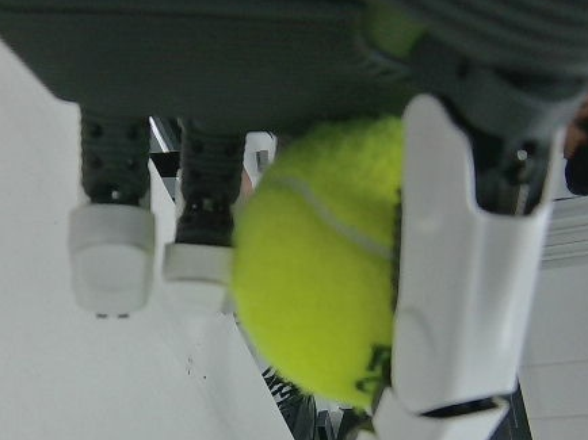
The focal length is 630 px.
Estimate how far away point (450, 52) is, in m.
0.074
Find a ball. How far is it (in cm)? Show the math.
Location: (323, 271)
Endpoints: (308, 392), (323, 126)
Size in pixels = sqrt((323 - 308)^2 + (392 - 126)^2) = 266 px
True size: about 5.0 cm
Depth = focal length * true size / size in pixels = 630 * 5.0 / 266 = 11.8 cm
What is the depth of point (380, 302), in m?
0.108
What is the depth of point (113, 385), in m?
0.503
